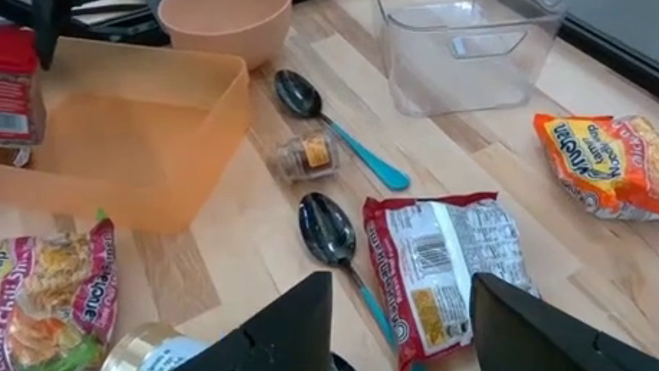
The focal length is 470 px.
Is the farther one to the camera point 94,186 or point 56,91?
point 56,91

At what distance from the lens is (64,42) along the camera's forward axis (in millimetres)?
539

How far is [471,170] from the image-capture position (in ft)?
1.44

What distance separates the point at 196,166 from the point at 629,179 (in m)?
0.36

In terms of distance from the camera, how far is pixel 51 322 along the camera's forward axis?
1.063 feet

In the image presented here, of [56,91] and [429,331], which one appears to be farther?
[56,91]

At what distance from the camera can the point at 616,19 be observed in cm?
220.0

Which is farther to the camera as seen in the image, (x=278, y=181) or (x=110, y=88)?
(x=110, y=88)

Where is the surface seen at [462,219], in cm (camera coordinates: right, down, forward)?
(10.0, 2.5, 34.5)

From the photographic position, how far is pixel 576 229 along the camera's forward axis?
0.38 meters

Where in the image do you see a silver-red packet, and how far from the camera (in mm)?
(438, 273), 320 mm

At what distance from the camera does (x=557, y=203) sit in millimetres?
403

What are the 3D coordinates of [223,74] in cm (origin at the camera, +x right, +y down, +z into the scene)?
(-10.7, -11.3, 49.3)

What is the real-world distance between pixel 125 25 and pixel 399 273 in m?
0.54

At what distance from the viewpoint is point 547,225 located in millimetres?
388

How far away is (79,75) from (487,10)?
516 mm

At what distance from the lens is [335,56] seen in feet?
1.93

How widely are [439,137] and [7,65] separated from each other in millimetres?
379
